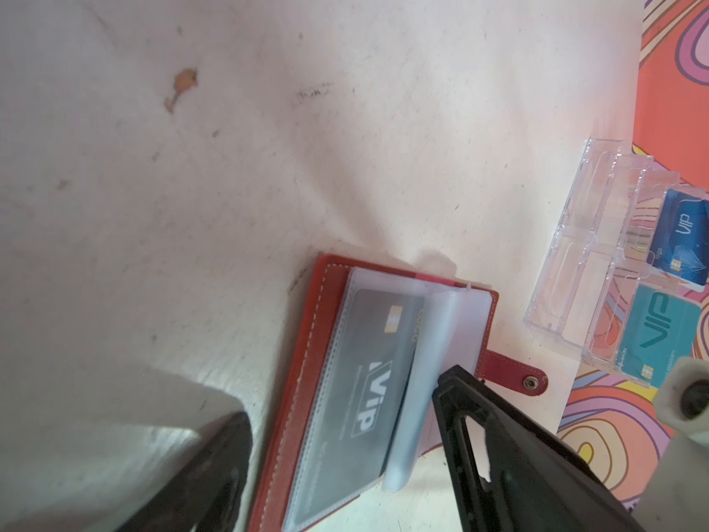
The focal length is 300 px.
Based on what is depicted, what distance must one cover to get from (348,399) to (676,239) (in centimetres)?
38.6

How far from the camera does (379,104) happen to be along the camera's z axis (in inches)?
4.07

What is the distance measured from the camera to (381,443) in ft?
0.456

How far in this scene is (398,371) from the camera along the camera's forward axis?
0.134 meters

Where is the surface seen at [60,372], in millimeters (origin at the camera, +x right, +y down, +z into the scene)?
(-62, 21, 65)

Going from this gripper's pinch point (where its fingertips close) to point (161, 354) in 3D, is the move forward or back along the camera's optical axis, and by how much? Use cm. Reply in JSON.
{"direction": "back", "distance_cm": 1.9}

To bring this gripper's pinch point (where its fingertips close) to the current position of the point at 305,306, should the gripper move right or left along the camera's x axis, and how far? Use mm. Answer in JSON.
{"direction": "left", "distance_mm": 20}

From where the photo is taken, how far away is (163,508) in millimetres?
62

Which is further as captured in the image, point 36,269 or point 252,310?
point 252,310

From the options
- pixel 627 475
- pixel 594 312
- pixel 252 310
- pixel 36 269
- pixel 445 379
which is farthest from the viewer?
pixel 627 475

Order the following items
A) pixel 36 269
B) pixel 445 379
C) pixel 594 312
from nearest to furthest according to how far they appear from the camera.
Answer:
pixel 36 269
pixel 445 379
pixel 594 312

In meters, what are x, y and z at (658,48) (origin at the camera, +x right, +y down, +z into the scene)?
(0.442, -0.295, 0.407)

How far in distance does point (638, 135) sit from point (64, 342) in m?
0.775

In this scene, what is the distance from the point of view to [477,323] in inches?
6.90

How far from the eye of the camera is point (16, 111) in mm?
53

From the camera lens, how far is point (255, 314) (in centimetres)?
9.1

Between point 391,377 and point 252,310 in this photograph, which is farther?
point 391,377

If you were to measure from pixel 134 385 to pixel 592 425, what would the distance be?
2.683 feet

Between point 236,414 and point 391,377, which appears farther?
point 391,377

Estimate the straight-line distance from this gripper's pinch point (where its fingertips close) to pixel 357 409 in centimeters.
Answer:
2.5

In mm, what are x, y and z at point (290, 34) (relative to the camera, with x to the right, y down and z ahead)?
(-17, -58, 79)

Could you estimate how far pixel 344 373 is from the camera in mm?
110

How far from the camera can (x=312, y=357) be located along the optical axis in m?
0.100

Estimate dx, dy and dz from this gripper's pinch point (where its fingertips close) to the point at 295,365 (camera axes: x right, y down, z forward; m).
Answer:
(-0.023, -0.019, 0.003)

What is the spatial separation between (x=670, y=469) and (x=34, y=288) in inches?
8.78

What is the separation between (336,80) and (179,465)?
4.52 inches

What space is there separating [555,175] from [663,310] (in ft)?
0.567
